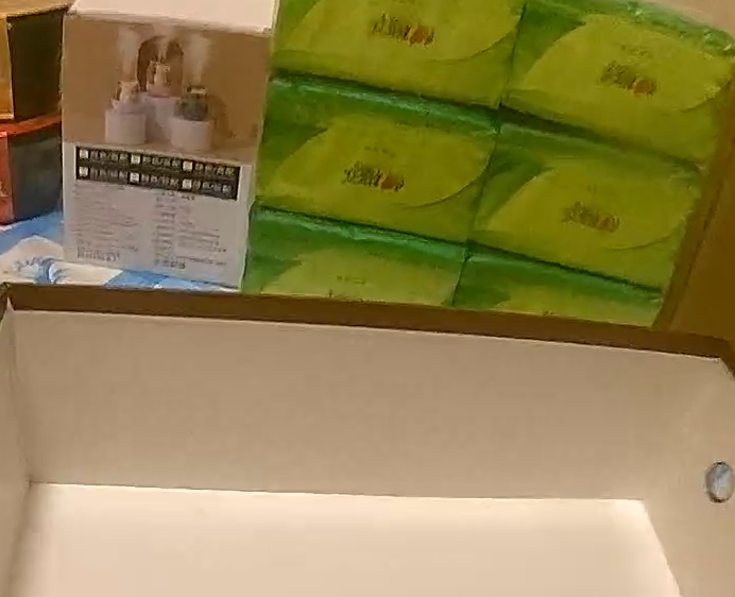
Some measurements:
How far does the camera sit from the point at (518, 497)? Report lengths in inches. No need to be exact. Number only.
16
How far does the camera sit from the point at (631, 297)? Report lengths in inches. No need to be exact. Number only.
19
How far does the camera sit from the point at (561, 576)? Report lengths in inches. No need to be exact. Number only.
15
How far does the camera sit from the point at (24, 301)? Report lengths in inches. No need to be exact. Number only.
12
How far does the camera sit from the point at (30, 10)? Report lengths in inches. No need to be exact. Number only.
19
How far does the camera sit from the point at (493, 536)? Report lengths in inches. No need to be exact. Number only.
15
